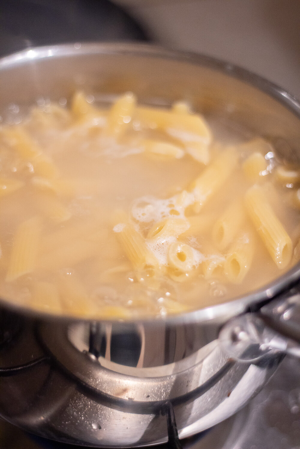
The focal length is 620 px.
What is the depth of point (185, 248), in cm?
30.4
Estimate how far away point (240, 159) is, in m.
0.369
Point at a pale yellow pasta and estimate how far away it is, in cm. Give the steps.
Pixel: (268, 227)
Endpoints: (250, 188), (287, 264)
Size in pixels = sqrt((287 - 250)**2 + (264 - 188)**2) = 85 px
True size ~ 4.3 cm
Distance = focal length * true size / size in pixels = 620 * 4.3 / 85 = 31.4 cm
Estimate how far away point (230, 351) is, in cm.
23.8
